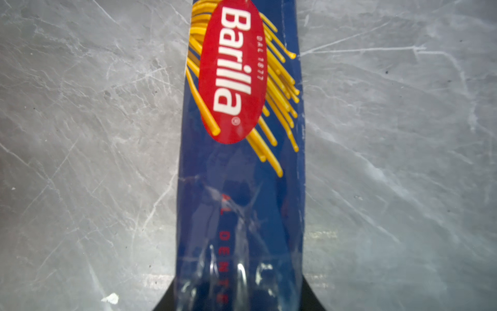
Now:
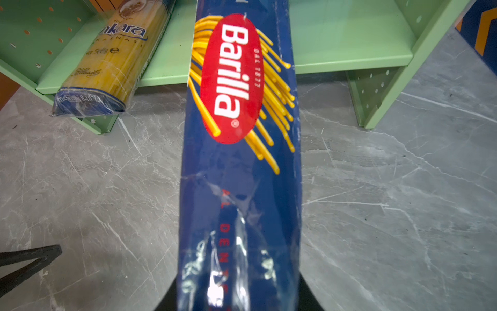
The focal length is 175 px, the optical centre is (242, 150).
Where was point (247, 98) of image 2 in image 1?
moved
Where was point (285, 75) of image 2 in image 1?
moved
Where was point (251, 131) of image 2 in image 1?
moved
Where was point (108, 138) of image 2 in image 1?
out of view
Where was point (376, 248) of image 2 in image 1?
[398, 111]
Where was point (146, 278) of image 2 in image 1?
[45, 188]
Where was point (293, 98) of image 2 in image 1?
moved
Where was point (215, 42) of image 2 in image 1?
moved
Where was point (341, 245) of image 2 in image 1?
[346, 113]
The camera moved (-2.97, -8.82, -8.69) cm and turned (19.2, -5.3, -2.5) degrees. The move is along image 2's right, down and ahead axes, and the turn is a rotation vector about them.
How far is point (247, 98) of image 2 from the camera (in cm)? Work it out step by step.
Match in image 1: it moved, so can't triangulate
Estimated depth ≈ 8.2 cm
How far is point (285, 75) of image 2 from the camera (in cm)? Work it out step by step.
Match in image 1: it moved, so can't triangulate
Estimated depth ≈ 9.4 cm
